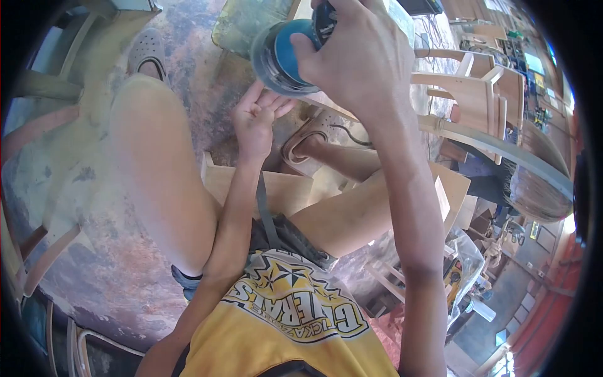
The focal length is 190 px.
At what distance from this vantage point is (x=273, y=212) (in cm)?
54.3

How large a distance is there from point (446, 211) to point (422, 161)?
720 mm

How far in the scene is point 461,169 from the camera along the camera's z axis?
1411mm

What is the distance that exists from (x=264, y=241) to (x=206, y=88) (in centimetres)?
47.4

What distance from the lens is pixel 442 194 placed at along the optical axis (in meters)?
0.528

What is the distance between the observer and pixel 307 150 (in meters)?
0.639

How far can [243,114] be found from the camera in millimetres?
247

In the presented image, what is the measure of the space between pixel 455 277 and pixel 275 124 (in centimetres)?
182.2

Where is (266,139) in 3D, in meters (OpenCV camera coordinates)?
(-0.037, -0.079, 0.256)

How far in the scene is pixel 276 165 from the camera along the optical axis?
0.691m

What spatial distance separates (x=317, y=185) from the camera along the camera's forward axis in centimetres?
83.8

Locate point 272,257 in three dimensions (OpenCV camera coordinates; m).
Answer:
(-0.036, 0.102, 0.323)

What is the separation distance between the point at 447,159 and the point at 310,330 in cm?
190.9

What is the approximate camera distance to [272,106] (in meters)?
0.276

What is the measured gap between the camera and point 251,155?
0.883 ft

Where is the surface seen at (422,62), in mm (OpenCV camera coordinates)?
(866, -908, 839)
